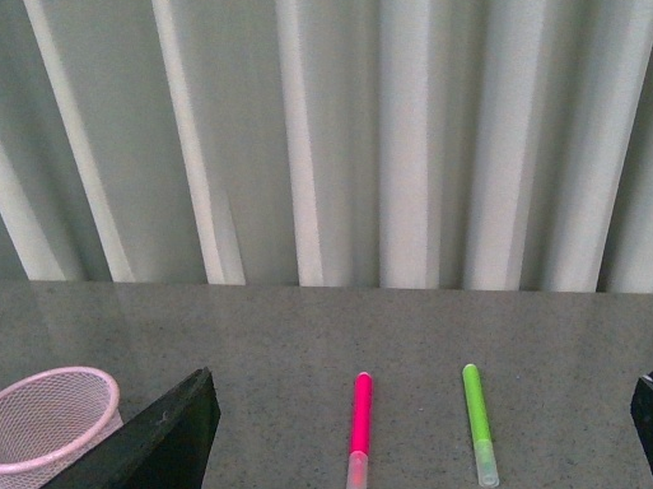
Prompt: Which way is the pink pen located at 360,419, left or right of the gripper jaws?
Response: left

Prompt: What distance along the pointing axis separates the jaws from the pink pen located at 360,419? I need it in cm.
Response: around 23.6 centimeters

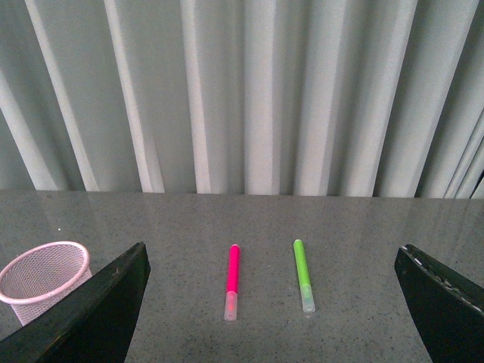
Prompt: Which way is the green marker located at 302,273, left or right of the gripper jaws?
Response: right

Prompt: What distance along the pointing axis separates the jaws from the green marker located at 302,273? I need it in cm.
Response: around 23.8 centimeters

